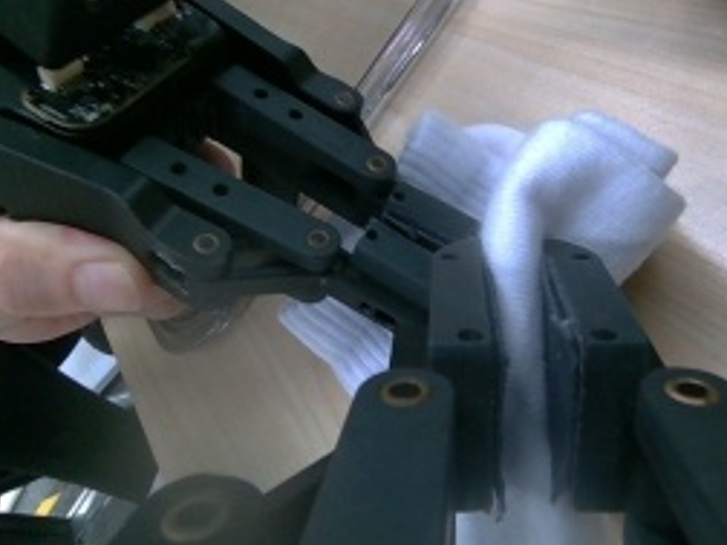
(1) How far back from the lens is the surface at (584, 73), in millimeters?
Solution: ~174 millimeters
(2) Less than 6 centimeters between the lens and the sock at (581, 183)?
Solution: nope
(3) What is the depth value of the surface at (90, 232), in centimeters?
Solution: ~14.6 centimeters
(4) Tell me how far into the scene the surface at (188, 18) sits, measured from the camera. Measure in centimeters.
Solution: ~16.4 centimeters
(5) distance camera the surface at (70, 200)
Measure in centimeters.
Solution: ~13.8 centimeters
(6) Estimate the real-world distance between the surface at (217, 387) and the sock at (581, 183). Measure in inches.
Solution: ~6.7 inches
